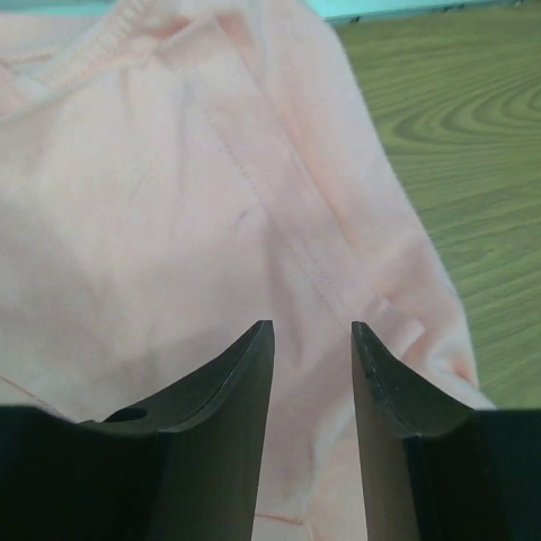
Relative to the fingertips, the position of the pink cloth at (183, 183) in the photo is higher.
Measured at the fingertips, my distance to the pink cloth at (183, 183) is 10.2 cm.
